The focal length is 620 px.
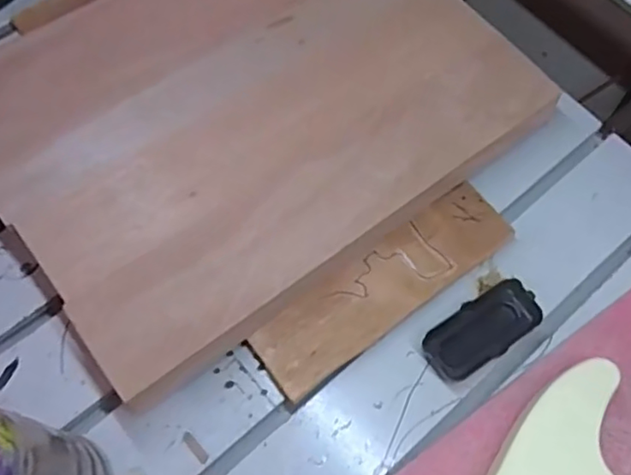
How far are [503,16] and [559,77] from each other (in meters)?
0.121

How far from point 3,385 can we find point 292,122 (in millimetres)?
338

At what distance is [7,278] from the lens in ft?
1.936

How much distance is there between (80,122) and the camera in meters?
0.575

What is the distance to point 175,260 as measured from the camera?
0.518 meters

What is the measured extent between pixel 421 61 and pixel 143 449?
1.444ft

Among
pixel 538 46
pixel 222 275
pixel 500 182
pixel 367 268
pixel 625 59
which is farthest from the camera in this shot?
pixel 538 46

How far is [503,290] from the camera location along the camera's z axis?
1.809 feet

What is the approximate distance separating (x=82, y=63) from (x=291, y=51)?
0.630ft

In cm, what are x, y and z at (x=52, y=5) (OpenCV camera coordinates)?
(-28.3, -25.1, 70.4)

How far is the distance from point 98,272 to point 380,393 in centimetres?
25.7

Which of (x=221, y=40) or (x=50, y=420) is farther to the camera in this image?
(x=221, y=40)

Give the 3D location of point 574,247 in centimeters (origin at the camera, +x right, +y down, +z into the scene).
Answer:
(25.9, 1.0, 59.4)

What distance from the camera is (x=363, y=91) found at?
59.3 centimetres

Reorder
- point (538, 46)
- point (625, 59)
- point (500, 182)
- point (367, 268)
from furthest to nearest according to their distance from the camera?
point (538, 46) > point (625, 59) > point (500, 182) > point (367, 268)

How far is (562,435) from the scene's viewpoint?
469 millimetres

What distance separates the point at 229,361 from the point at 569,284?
0.330 m

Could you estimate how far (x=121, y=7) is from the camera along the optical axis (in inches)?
24.58

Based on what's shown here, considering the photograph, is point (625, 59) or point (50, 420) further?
point (625, 59)

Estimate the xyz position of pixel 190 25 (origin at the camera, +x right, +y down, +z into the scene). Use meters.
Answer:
(-0.119, -0.204, 0.614)

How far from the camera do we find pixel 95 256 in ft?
1.712

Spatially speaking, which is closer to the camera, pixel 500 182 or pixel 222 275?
pixel 222 275

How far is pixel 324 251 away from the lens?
20.64 inches
